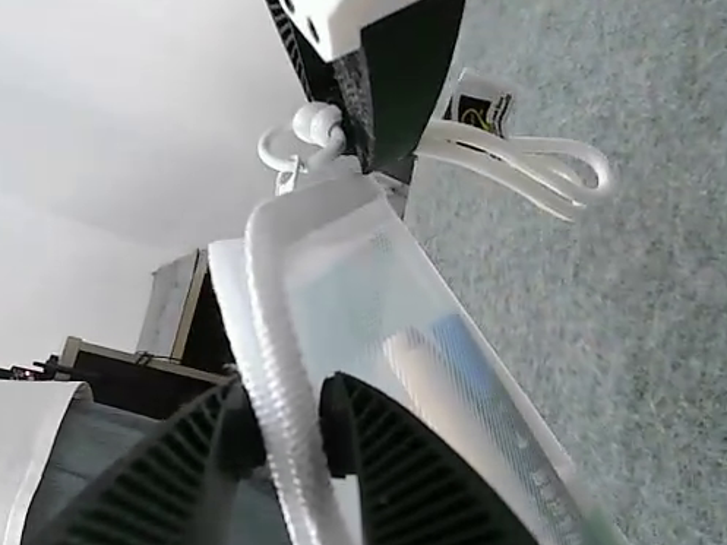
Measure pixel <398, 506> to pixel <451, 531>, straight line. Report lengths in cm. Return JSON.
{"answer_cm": 0.7}
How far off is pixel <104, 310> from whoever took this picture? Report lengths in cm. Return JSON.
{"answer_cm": 176.0}
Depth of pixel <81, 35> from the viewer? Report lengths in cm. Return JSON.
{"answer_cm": 133.7}
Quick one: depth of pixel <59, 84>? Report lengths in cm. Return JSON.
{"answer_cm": 139.8}
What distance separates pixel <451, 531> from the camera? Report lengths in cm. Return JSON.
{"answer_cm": 8.8}
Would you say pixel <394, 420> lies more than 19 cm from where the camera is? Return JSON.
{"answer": false}
